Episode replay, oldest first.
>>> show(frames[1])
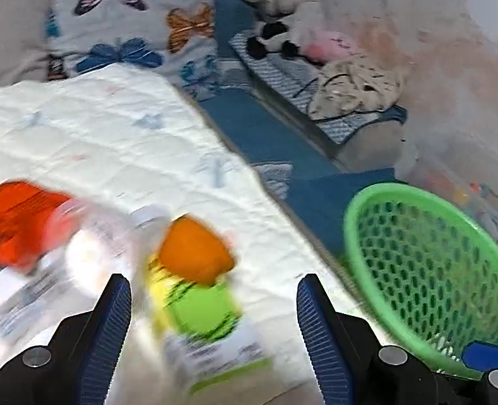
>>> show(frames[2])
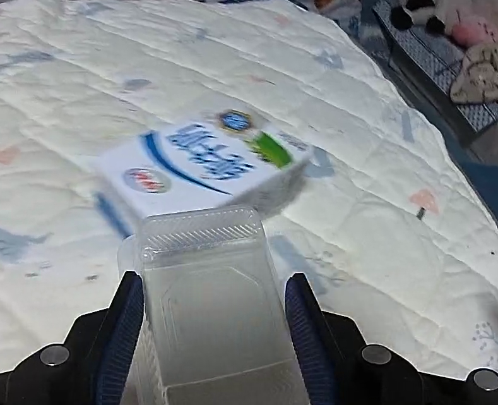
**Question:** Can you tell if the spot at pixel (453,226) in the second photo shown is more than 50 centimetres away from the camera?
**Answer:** no

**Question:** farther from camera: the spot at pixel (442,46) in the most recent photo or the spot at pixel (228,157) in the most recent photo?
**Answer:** the spot at pixel (442,46) in the most recent photo

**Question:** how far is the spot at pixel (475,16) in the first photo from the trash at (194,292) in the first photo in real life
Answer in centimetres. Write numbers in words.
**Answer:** one hundred six centimetres

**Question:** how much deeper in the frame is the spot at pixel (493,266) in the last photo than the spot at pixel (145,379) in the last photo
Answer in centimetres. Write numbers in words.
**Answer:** twelve centimetres

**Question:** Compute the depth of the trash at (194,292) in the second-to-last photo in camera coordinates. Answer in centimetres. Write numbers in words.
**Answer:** twenty-four centimetres

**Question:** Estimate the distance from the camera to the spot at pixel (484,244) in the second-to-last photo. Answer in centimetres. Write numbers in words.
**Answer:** forty-six centimetres

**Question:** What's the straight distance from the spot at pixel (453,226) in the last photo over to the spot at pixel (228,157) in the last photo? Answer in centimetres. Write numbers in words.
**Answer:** nineteen centimetres

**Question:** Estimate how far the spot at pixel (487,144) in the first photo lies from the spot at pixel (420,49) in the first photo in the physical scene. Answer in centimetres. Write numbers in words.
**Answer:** thirty-five centimetres

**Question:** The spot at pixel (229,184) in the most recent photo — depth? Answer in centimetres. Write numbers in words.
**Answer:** nineteen centimetres

